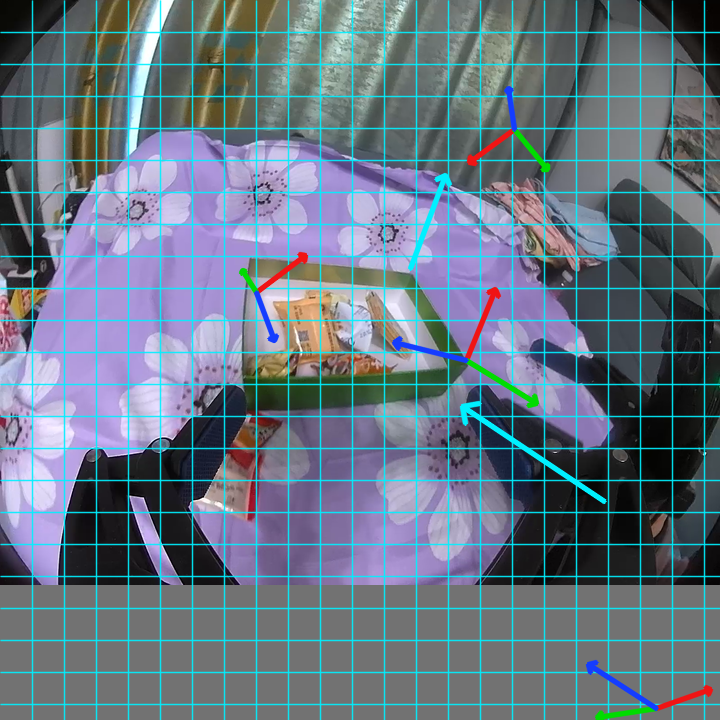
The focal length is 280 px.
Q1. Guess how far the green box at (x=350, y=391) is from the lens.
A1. around 11.3 in

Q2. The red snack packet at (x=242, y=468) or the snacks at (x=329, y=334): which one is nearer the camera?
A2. the red snack packet

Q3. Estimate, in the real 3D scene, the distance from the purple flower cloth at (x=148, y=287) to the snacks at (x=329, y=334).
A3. around 11.2 in

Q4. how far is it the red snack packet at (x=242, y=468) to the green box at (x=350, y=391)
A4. around 5.5 in

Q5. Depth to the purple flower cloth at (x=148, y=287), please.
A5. around 12.9 in

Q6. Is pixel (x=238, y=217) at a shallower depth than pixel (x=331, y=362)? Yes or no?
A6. no

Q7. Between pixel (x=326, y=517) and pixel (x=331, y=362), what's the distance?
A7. around 6.7 in

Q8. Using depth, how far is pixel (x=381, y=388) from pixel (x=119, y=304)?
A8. around 15.0 in

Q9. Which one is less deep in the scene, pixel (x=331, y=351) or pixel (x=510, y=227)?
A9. pixel (x=331, y=351)

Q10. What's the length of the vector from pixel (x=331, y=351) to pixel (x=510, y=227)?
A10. around 25.4 in

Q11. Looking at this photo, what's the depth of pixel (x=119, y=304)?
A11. around 11.4 in

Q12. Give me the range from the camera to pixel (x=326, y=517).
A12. around 8.2 in

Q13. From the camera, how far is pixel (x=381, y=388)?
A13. around 11.9 in

